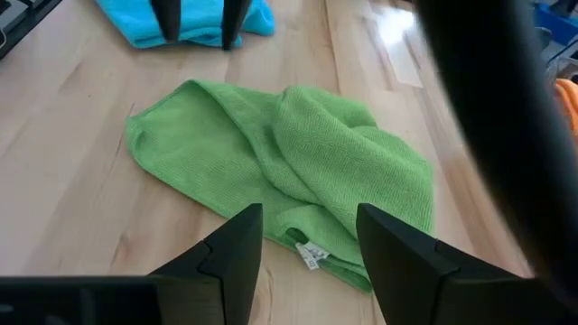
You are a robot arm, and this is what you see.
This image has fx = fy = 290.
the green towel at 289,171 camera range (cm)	24.4
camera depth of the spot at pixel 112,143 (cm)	24.3
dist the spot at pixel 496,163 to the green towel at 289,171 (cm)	21.0
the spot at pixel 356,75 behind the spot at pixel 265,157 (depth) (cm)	14.9
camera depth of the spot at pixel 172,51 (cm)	33.0
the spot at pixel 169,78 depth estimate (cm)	30.4
